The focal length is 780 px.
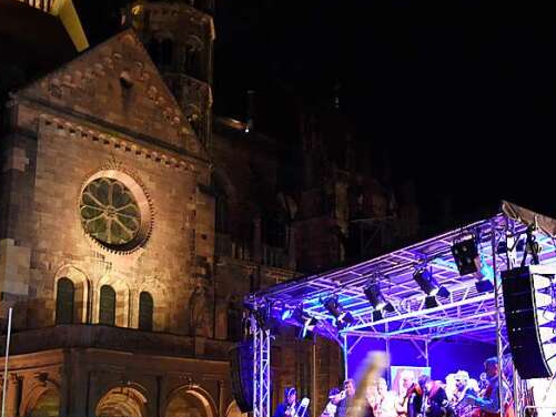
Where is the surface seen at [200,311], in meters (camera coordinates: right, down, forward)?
(-2.49, 3.30, 24.86)

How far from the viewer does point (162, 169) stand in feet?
87.2

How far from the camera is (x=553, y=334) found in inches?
546

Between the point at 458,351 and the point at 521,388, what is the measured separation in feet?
28.0

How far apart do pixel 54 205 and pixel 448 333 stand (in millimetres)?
12279

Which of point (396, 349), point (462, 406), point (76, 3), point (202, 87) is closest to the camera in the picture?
point (462, 406)

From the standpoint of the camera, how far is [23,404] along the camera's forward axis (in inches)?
807

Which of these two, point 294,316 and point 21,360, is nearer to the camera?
point 294,316

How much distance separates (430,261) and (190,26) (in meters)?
18.9

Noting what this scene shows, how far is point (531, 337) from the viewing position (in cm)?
1068

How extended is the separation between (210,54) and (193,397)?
1337 centimetres

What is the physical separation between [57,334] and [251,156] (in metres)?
15.1

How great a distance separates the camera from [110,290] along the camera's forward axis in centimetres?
2443

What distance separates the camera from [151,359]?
71.5 feet

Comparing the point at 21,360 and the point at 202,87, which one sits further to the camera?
the point at 202,87

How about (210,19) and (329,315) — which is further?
(210,19)

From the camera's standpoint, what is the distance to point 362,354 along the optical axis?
18674mm

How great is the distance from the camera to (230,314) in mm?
28291

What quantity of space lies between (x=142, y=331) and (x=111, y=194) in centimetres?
533

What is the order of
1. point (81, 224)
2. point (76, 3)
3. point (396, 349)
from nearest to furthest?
1. point (396, 349)
2. point (81, 224)
3. point (76, 3)

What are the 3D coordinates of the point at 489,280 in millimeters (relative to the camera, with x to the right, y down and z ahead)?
(3397, 1152, 12426)

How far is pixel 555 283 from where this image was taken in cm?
1458

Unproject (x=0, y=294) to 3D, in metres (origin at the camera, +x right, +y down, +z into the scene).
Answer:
(-7.66, 2.39, 21.52)
